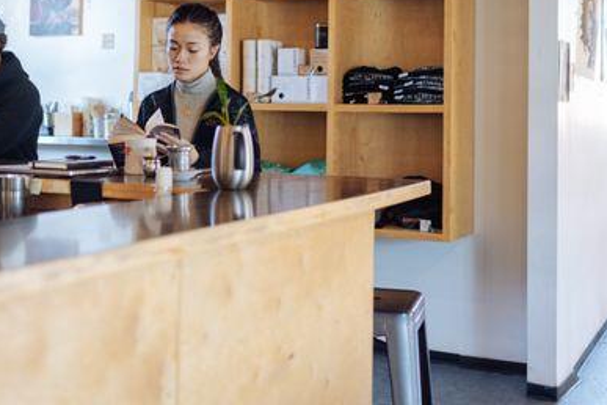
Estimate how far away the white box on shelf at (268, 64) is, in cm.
478.1
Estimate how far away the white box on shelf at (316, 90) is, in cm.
461.7
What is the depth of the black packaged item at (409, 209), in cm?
442.2
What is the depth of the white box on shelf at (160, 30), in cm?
511.7
